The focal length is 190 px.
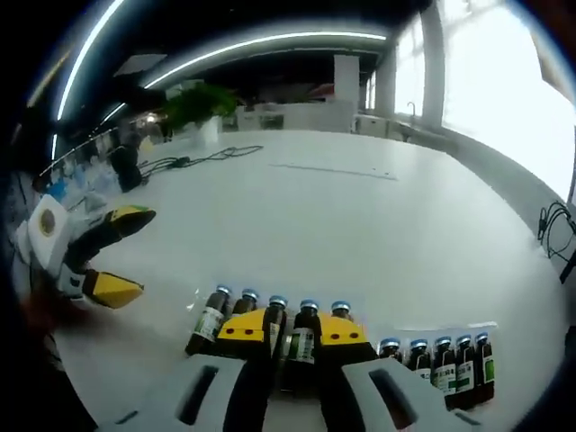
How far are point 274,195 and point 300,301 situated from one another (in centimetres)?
20.3

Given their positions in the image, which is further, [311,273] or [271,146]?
[271,146]

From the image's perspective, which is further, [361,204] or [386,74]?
[386,74]

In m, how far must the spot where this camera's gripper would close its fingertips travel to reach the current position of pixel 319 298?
0.035

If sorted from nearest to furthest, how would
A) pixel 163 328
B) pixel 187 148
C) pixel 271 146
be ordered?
pixel 163 328 → pixel 271 146 → pixel 187 148

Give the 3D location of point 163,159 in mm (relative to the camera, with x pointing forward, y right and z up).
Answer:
(629, -570, 262)

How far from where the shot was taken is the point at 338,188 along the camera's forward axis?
34.0 centimetres

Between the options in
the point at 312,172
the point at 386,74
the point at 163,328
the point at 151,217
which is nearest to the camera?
the point at 163,328

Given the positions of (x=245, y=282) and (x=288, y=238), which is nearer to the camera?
(x=245, y=282)

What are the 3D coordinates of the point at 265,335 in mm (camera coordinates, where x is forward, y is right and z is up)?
(74, -15, -52)

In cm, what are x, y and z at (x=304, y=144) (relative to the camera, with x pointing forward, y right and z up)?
(64.4, 2.4, 27.6)

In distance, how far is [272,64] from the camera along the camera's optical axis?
325.6 centimetres

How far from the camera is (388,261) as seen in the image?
192 millimetres

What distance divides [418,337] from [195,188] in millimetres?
433

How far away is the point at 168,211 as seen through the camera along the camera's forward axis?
0.933 ft

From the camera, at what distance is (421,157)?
0.601 metres

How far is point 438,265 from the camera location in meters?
0.178

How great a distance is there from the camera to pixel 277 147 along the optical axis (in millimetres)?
619

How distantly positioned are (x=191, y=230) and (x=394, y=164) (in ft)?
1.736

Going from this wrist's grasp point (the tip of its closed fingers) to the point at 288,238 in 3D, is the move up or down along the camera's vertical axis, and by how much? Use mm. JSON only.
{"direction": "up", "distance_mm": 35}

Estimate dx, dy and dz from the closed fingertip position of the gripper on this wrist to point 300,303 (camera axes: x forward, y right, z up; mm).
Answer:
(27, -9, -16)

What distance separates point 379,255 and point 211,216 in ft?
0.784

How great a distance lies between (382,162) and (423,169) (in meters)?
0.142

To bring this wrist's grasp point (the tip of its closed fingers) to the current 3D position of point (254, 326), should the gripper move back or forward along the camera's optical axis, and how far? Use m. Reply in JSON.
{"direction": "back", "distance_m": 0.047}

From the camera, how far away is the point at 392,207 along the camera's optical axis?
28.6 cm

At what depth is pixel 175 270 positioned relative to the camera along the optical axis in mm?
179
